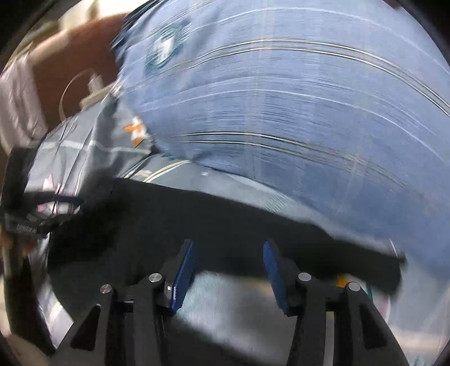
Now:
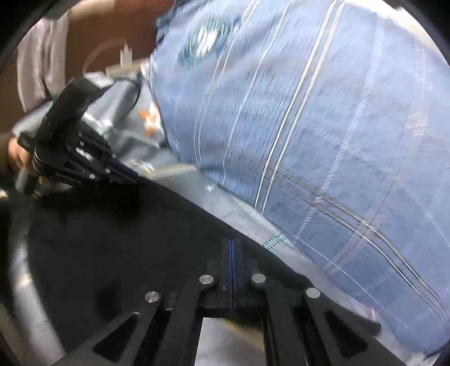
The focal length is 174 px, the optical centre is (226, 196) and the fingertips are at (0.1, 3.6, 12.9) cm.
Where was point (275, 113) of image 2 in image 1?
[243, 89]
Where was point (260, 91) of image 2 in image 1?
[224, 74]
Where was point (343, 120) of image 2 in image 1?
[304, 75]
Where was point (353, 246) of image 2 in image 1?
[351, 184]
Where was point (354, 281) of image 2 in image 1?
[364, 217]
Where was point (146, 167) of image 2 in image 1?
[142, 173]
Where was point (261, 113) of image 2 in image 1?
[231, 92]
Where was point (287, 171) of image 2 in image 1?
[269, 134]
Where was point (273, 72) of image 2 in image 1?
[230, 54]
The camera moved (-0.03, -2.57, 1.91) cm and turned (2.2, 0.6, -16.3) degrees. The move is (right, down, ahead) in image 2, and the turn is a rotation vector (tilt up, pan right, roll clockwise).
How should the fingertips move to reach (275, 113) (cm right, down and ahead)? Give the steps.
In image 1: (243, 89)
Lens distortion: too large to triangulate
Depth ~ 20.0 cm
Right of the camera ~ 6.4 cm
Down from the camera ~ -10.8 cm
Offset = (right, down, depth) - fingertips = (6.4, -10.8, 20.0) - (0.1, 3.6, 12.9) = (6.3, -14.4, 7.1) cm
Between the fingers? no
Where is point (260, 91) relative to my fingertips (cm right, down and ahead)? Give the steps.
In image 1: (224, 74)
Lens distortion: too large to triangulate
Depth ~ 20.4 cm
Right of the camera ~ 4.7 cm
Down from the camera ~ -14.4 cm
Offset = (right, down, depth) - fingertips = (4.7, -14.4, 20.4) - (0.1, 3.6, 12.9) = (4.6, -18.0, 7.5) cm
Between the fingers? no
